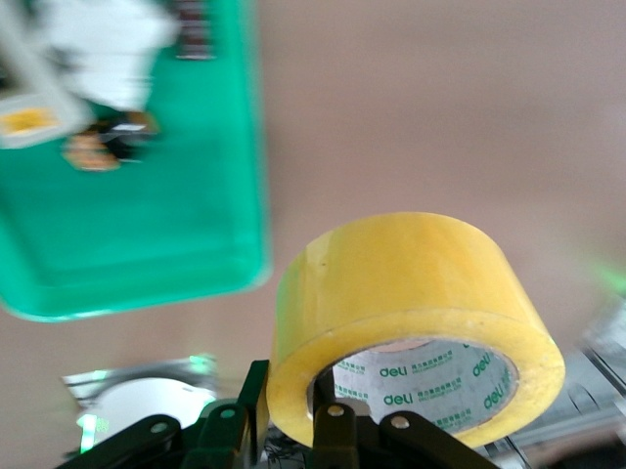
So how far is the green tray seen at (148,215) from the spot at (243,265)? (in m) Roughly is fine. 0.12
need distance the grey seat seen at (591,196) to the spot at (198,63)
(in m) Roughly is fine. Not in frame.
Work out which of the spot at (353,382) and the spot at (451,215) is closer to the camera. spot at (353,382)
